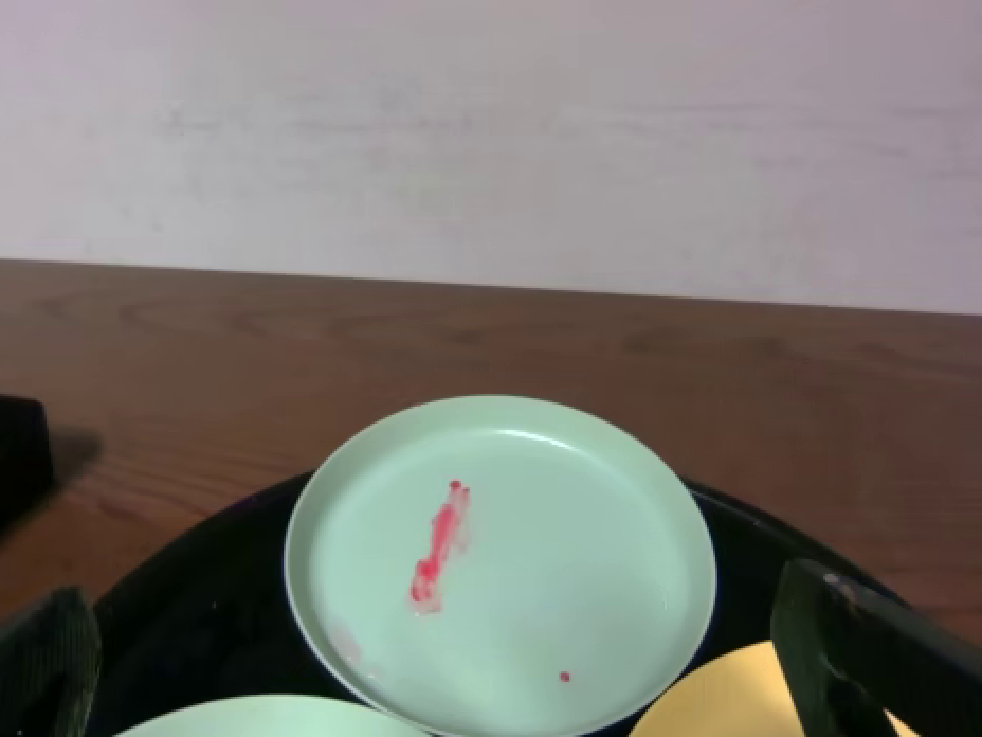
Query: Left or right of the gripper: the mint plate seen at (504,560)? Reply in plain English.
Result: Right.
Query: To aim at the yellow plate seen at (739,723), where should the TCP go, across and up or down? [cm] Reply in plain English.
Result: Correction is 11.5cm right and 14.2cm down.
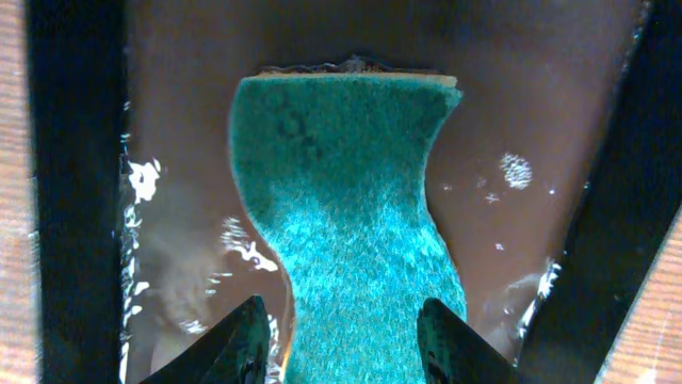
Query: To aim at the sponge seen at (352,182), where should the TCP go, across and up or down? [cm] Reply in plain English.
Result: Correction is 0.4cm right and 1.9cm up.
